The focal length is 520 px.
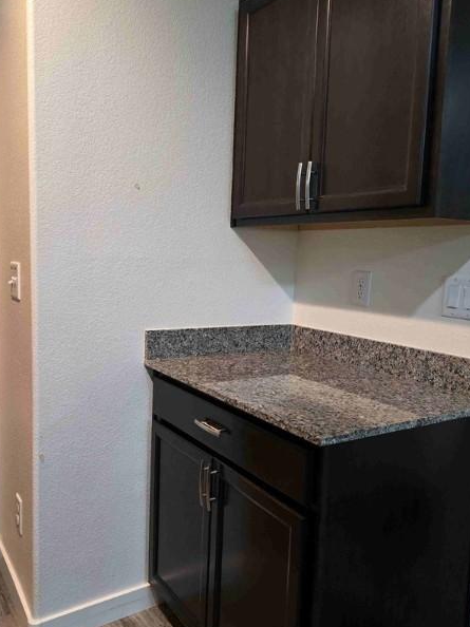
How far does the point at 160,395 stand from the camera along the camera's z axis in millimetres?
1710

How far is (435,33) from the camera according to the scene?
116 cm

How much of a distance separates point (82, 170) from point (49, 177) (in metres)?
0.11

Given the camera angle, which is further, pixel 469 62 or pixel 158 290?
pixel 158 290

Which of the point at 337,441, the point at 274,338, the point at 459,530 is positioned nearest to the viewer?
the point at 337,441

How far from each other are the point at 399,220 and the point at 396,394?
466mm

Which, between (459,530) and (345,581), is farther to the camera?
(459,530)

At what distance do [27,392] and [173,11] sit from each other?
51.4 inches

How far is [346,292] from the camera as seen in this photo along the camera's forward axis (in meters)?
1.82

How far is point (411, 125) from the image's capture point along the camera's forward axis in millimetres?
1214

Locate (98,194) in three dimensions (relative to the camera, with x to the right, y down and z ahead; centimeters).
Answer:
(-42, -37, 159)

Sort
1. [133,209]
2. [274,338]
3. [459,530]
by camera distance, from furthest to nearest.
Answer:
[274,338] → [133,209] → [459,530]

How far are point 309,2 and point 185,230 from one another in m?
0.77

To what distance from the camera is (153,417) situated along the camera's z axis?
1763 mm

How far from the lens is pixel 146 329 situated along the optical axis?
1736mm

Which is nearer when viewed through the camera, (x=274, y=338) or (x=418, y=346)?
(x=418, y=346)

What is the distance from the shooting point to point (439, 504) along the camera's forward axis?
4.35 feet

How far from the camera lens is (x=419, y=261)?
1569mm

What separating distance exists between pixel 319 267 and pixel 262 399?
78 cm

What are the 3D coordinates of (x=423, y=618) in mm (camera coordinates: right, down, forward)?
(478, 775, 1332)

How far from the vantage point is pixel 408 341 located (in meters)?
1.61

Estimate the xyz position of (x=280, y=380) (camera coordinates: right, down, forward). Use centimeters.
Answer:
(13, 20, 155)

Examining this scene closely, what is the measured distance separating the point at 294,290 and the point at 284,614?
46.3 inches
